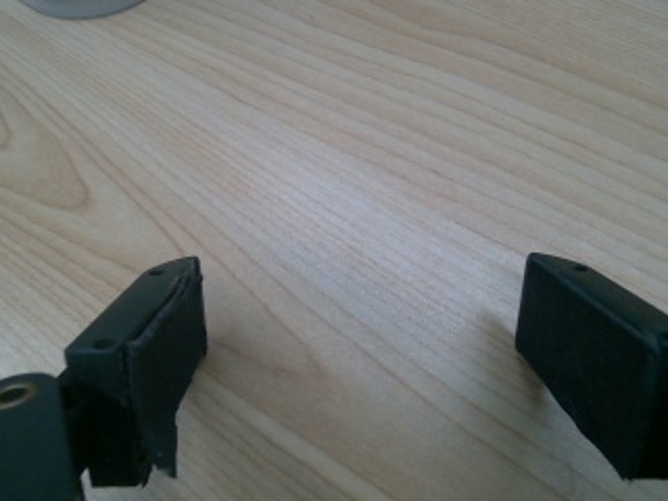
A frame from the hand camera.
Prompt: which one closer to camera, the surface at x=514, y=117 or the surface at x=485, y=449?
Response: That's the surface at x=485, y=449.

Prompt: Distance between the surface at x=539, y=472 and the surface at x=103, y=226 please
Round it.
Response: About 12 cm apart.

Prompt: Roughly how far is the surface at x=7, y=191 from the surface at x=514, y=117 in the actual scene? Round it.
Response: Around 15 cm.

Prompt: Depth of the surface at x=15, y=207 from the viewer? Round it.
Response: Maybe 12 cm.

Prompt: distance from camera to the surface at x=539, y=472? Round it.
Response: That's 9 cm.

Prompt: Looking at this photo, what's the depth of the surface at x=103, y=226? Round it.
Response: 12 cm or so.

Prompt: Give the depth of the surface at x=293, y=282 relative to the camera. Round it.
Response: Close to 11 cm.

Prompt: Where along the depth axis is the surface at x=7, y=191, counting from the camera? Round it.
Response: About 12 cm from the camera.

